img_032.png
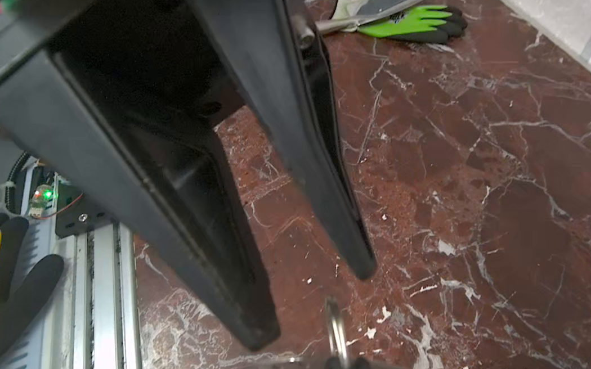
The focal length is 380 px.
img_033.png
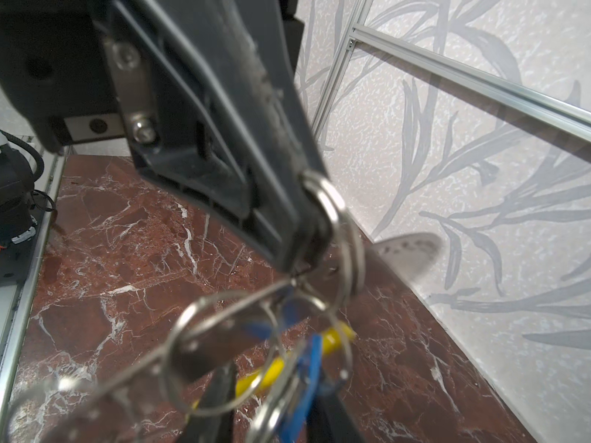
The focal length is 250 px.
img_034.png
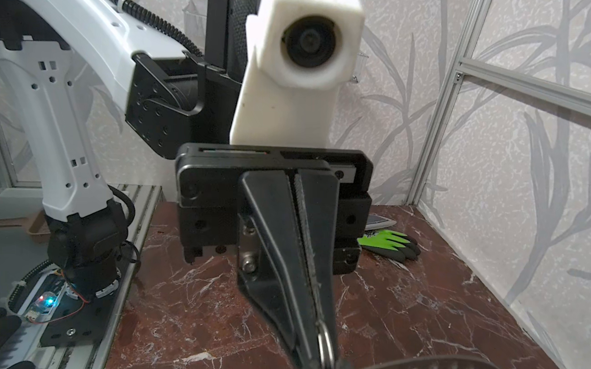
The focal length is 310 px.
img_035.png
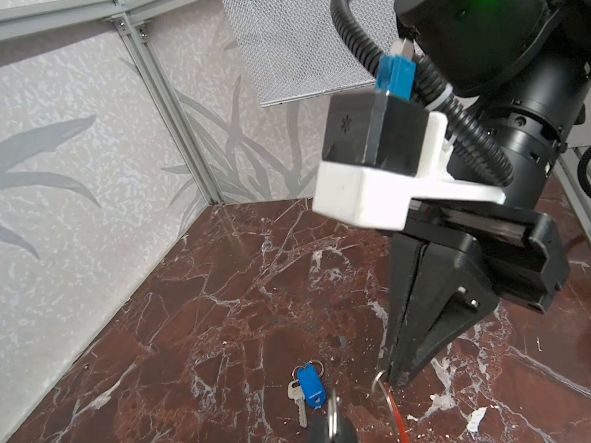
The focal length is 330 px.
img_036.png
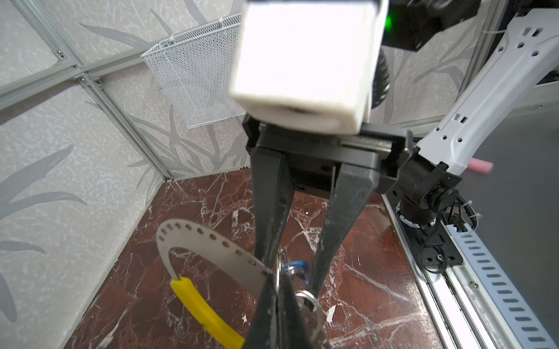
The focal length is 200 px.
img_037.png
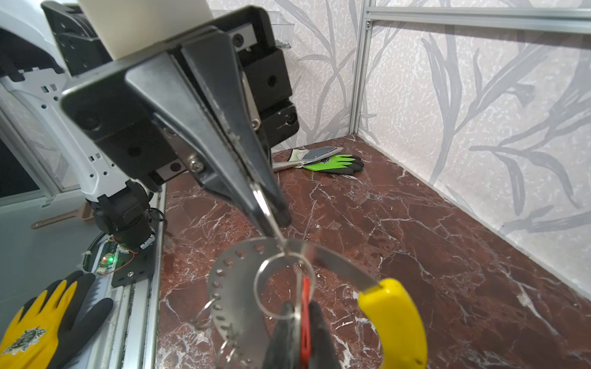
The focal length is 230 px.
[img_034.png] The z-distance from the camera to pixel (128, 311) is 49 centimetres.
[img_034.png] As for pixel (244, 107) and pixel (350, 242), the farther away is pixel (350, 242).
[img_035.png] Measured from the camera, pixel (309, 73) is 58 centimetres away.
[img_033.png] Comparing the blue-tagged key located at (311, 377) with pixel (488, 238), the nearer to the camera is the blue-tagged key located at (311, 377).
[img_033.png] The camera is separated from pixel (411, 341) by 51 centimetres.
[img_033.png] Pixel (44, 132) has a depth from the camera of 8 centimetres.
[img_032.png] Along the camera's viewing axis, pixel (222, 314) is 9 centimetres out.
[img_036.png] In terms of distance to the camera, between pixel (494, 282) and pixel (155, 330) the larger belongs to pixel (155, 330).
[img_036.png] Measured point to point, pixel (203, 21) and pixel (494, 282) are 75 centimetres apart.
